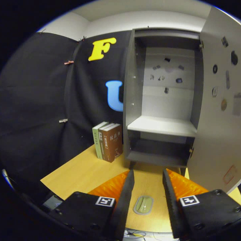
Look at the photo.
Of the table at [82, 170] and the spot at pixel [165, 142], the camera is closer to the table at [82, 170].
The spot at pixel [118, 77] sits 780 mm from the camera.
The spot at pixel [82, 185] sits 425 mm from the camera.
